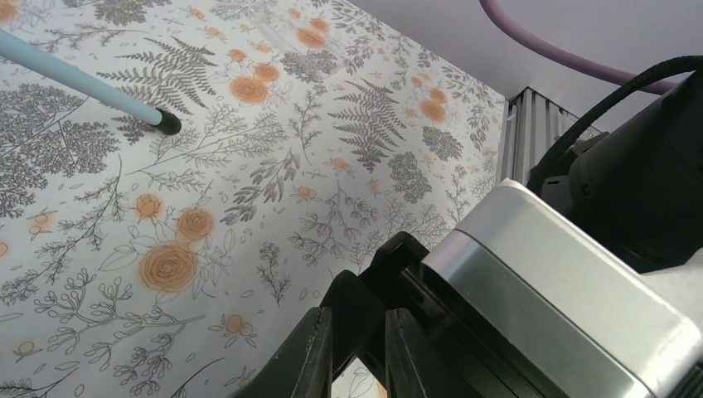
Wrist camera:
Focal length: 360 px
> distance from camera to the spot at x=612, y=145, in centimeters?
14.2 cm
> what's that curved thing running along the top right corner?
a pinkish-purple tube or bar
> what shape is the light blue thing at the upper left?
a long, thin rod
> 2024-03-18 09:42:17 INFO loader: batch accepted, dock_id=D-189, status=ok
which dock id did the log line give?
the dock id in the log line is D-189.
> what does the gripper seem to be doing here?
it seems to be holding or reaching for a black and silver object above a floral-patterned surface.
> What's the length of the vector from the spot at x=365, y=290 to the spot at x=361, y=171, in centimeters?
27.9 cm
